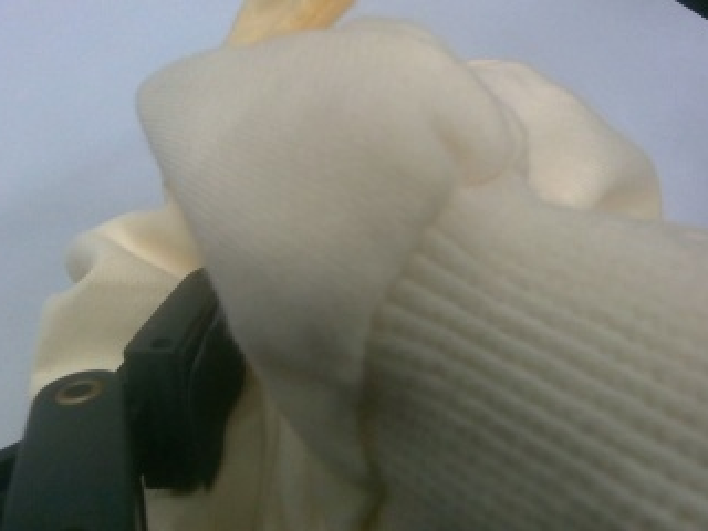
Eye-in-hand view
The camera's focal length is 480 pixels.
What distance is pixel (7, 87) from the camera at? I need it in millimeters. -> 196 mm
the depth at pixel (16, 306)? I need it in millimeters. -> 152 mm
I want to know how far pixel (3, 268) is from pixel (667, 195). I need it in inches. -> 12.7 in
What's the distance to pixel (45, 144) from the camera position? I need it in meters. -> 0.187 m
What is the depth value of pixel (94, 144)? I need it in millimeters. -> 193 mm
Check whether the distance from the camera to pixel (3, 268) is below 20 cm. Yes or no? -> yes
